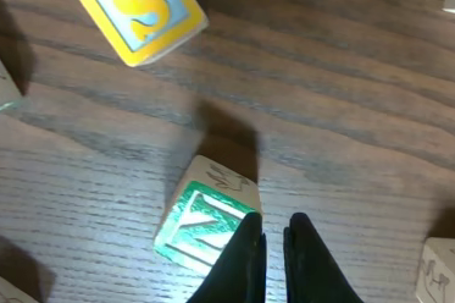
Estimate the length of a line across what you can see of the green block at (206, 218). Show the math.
True size ≈ 2.9 cm
Opposite edges: (182, 265), (220, 193)
Size in the image = √((220 - 182)² + (265 - 193)²) = 81 px
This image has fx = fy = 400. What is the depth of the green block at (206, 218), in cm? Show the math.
Depth = focal length · true size / size in the image = 400 · 2.9 / 81 = 14.3 cm
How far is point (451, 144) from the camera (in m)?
0.176
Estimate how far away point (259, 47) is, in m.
0.161
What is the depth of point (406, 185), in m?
0.176
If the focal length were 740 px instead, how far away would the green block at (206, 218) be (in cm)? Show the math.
Depth = focal length · true size / size in the image = 740 · 2.9 / 81 = 26.5 cm
